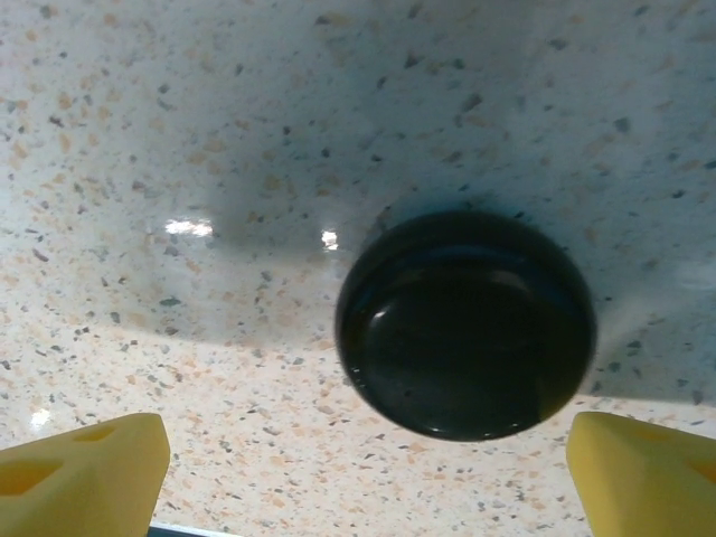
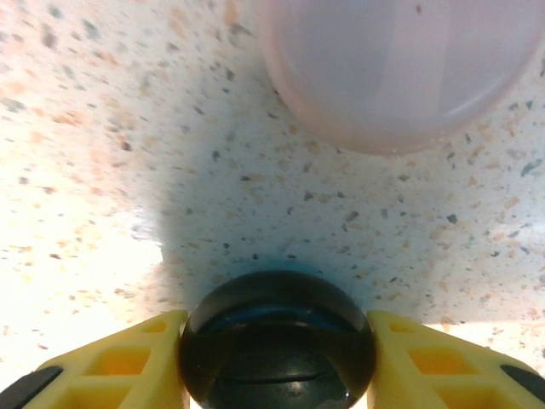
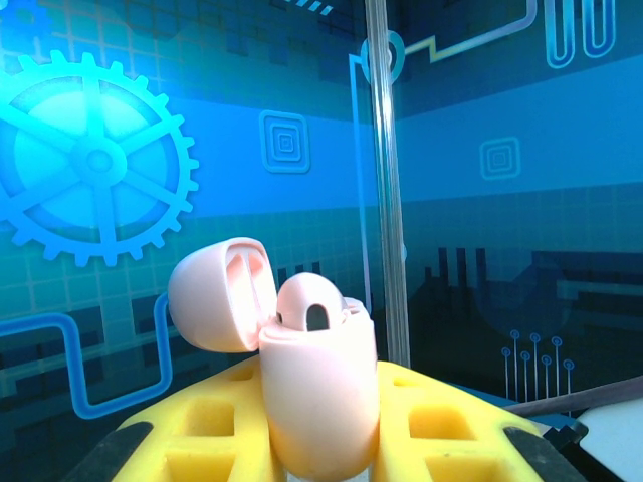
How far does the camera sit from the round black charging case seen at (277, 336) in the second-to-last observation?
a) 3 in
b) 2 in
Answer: a) 3 in
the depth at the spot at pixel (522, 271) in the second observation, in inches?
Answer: 4 in
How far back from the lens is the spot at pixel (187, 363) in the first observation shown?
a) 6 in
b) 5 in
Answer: b) 5 in
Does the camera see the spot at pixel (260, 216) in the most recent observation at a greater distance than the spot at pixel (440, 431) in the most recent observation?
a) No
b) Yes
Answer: b) Yes
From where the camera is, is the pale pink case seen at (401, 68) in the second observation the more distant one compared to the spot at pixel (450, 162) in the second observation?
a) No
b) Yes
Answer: a) No
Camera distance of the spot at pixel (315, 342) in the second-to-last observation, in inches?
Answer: 3 in
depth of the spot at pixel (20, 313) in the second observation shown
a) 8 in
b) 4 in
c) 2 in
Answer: b) 4 in
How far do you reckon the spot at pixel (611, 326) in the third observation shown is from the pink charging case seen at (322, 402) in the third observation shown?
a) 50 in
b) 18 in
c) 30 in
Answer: c) 30 in
